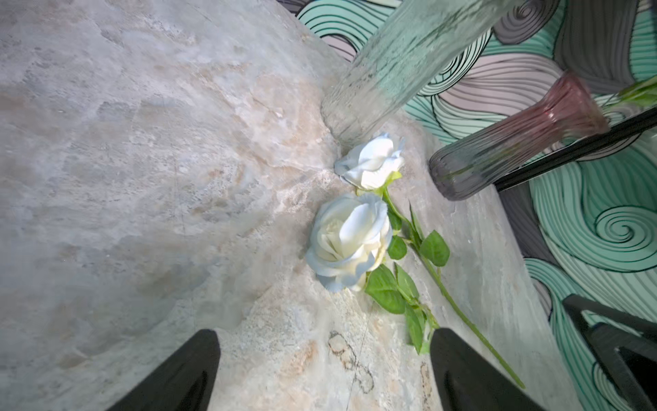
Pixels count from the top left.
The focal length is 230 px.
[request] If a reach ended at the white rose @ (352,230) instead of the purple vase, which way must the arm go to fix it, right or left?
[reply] right
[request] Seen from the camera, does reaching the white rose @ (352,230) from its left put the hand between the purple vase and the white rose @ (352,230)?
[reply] no
